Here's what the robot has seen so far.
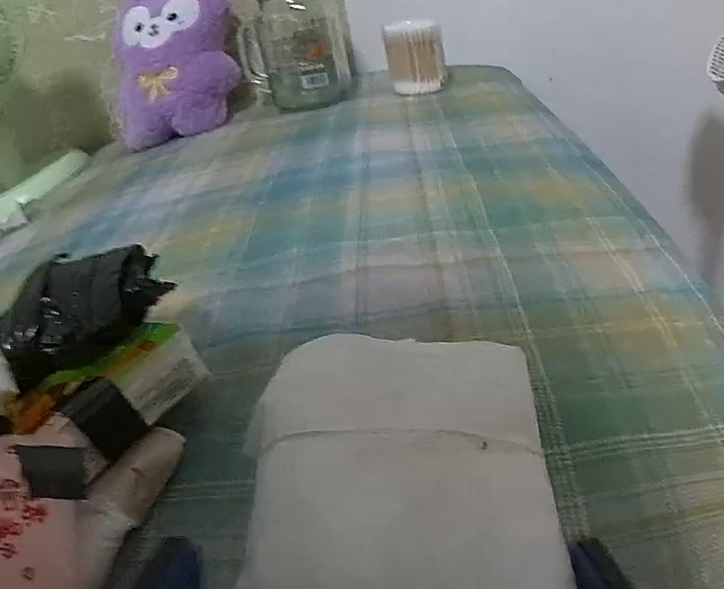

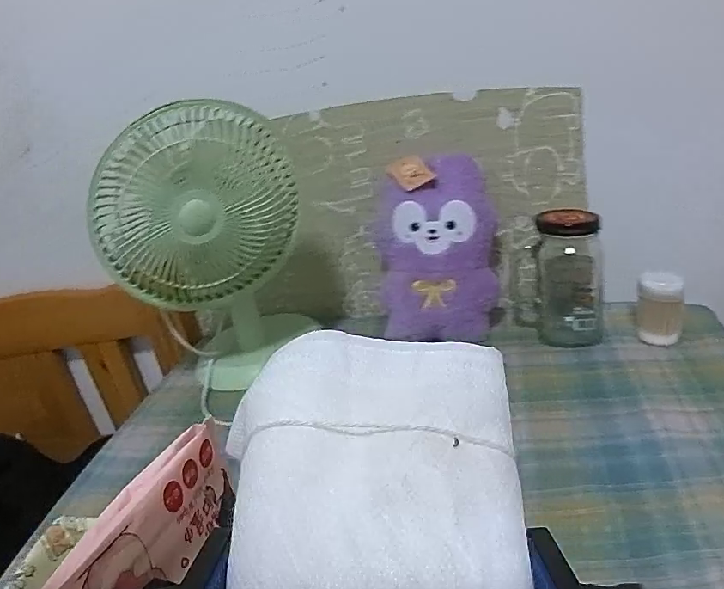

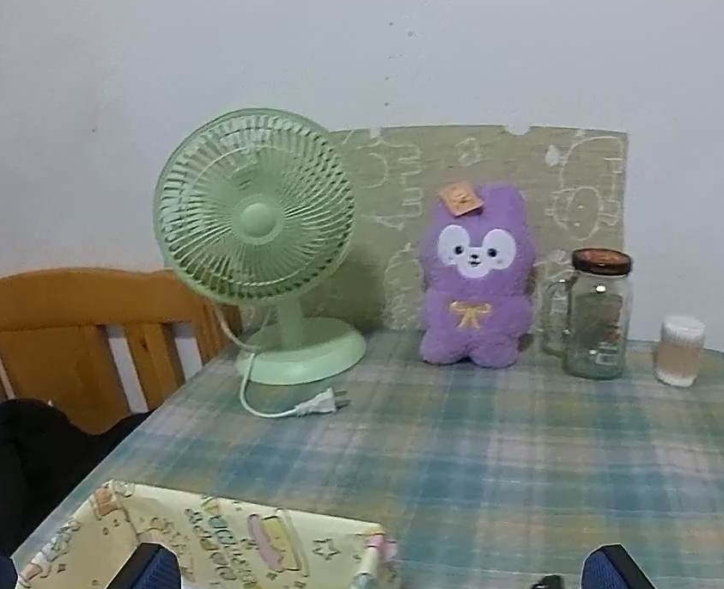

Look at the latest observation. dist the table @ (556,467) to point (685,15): 0.563 metres.
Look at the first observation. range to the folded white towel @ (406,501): 0.102 metres.
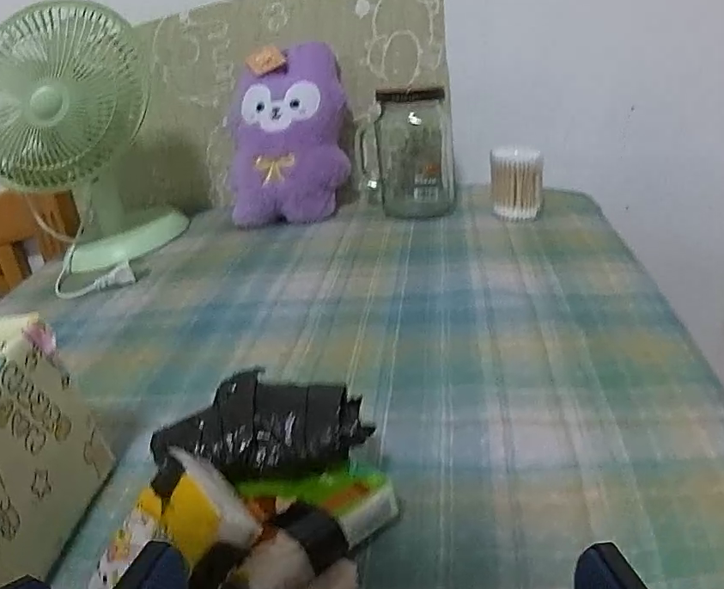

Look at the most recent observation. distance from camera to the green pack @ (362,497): 0.189 metres.
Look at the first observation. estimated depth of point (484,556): 0.091 metres.
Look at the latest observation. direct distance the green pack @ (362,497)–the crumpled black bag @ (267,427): 0.048 metres.
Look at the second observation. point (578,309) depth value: 0.530 metres.
